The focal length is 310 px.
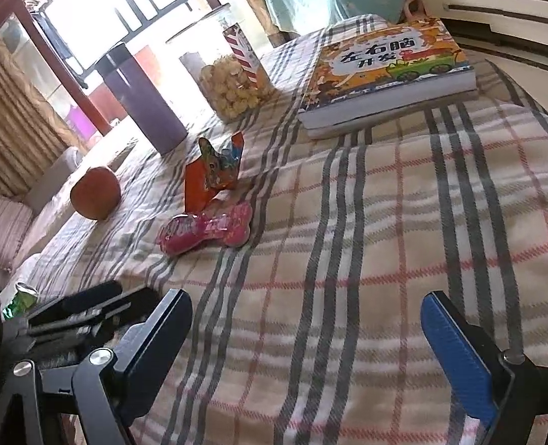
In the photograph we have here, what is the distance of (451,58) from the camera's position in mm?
208

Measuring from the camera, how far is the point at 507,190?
12.7cm

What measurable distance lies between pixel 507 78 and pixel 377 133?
5.37 inches

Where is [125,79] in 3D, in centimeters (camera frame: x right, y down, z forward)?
(-23.6, -21.5, 40.7)

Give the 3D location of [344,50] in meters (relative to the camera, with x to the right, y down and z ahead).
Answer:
(0.080, -0.202, 0.321)

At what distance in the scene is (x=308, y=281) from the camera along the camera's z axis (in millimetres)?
175

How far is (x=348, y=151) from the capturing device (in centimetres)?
22.3

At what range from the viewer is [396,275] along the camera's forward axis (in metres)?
0.14

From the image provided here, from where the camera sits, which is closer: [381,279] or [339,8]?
[381,279]

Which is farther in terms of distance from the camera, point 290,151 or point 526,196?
point 290,151

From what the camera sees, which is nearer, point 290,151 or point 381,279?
point 381,279

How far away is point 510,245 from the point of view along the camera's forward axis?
0.373ft

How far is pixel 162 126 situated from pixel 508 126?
18.30 inches

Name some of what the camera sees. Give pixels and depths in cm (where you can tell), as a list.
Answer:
- pink wrapper [206,231]: 25.1 cm
- green can [19,299]
- orange wrapper [214,173]: 27.8 cm

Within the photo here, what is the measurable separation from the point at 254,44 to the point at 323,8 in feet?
3.36

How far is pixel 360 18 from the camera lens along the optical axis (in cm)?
46.6

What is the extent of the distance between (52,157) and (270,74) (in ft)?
7.95

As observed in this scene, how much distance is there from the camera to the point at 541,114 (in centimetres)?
14.2
